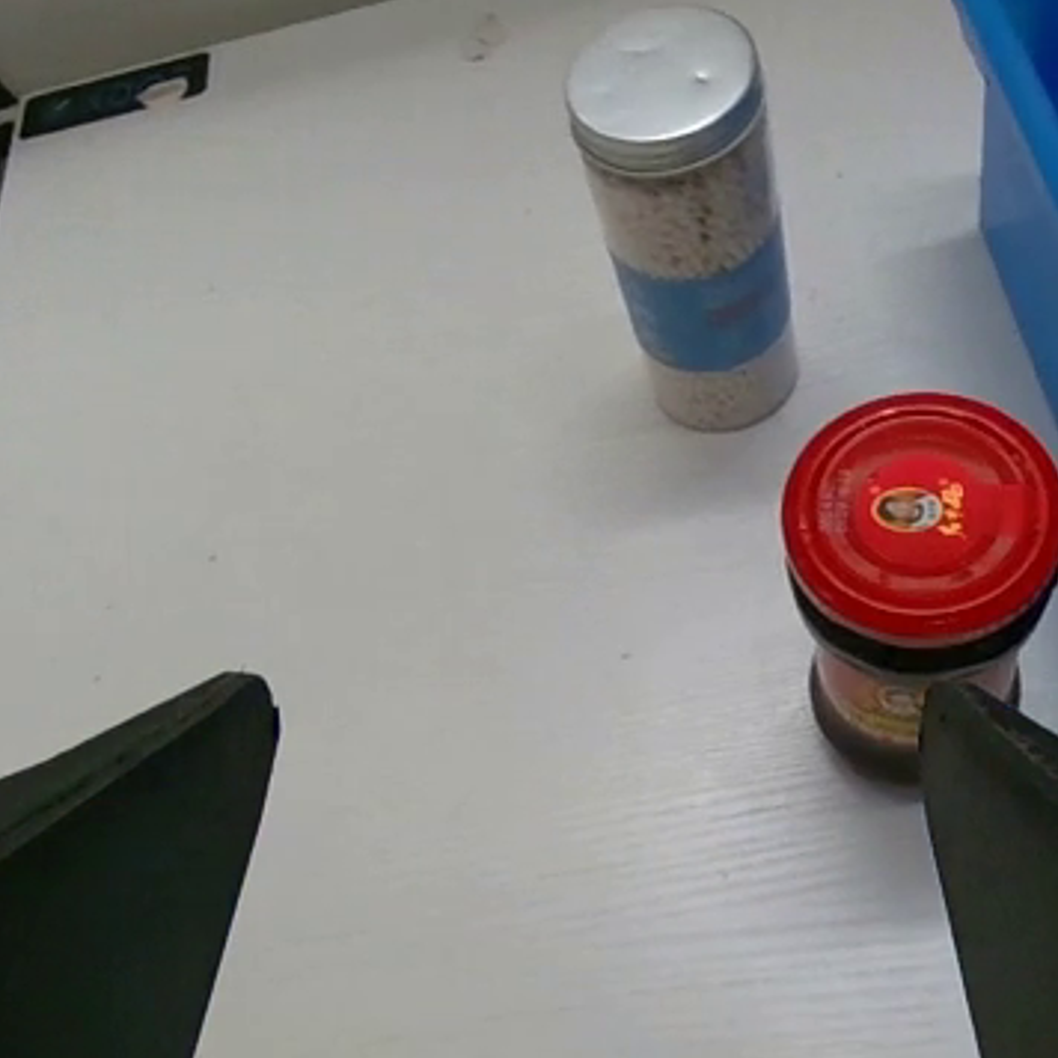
**Question:** Which of the silver lid and the red cap is the camera farther from?
**Answer:** silver lid

**Question:** Any idea how wide the silver lid is in cm?
**Answer:** 5.6

